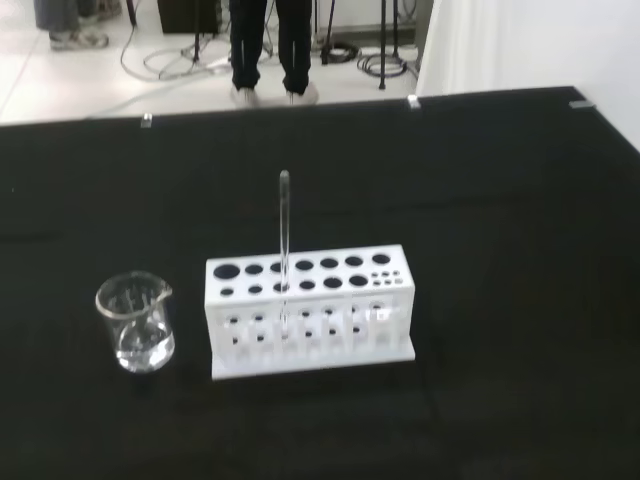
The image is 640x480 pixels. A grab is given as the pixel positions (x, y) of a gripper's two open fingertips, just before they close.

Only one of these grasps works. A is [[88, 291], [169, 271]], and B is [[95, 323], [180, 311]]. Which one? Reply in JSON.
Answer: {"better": "B", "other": "misses"}

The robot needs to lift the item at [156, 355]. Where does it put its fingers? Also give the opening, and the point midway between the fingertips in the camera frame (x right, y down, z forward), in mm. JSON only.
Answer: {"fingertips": [[94, 323], [179, 298]], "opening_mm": 90, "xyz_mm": [-199, 75, 662]}

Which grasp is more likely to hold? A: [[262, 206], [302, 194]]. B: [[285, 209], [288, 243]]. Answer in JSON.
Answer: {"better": "A", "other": "finger_hits_object"}

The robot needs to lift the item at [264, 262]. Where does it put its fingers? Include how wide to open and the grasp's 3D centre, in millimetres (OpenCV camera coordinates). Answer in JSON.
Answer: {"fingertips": [[289, 218], [291, 187]], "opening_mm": 52, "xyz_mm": [-33, -39, 614]}

